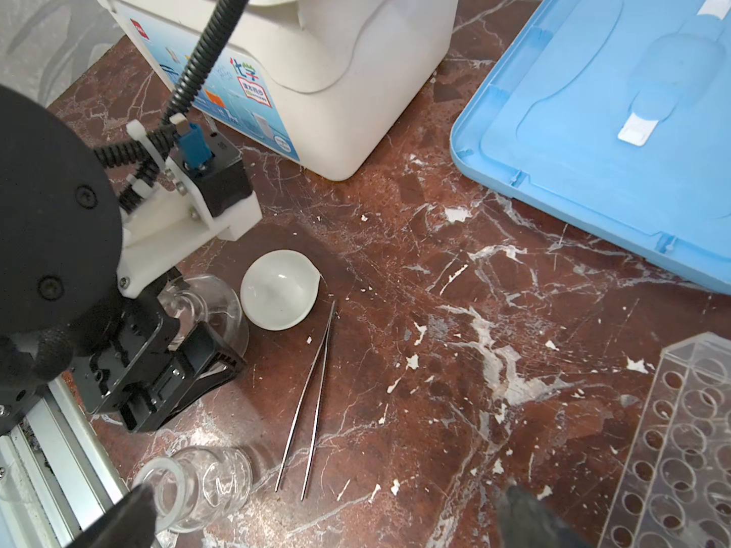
The separation between the fingertips and the holed tube rack at (717, 472) measures 25 cm.
